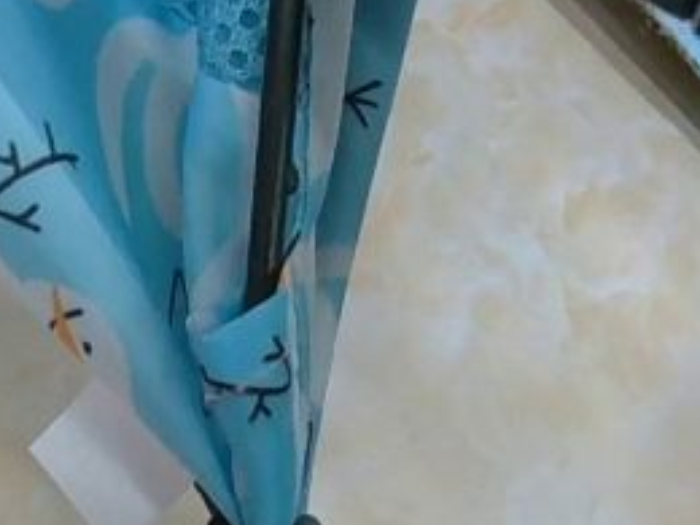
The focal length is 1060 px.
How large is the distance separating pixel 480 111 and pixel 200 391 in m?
0.21

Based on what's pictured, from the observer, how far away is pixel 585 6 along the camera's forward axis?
1.144 ft

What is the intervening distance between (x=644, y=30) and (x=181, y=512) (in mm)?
220

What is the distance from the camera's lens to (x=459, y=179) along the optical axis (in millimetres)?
298

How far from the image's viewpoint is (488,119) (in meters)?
0.31

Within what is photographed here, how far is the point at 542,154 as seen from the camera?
1.024 feet

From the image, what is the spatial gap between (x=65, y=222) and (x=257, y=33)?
0.03 m

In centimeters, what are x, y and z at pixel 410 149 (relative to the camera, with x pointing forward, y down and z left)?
(29.8, -3.0, -1.6)

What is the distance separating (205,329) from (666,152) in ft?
0.82

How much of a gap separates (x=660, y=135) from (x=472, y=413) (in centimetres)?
11.9

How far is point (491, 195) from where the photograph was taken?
0.979 ft

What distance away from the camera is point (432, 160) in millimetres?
298

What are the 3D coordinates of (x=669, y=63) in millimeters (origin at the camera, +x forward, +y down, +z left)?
(347, -61, -98)

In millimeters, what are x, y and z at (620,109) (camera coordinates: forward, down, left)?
(332, -45, -80)

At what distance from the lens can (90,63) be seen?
11.8cm

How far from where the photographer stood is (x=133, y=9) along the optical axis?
0.389 feet

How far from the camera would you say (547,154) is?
0.31 m

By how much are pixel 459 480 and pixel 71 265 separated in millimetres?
159
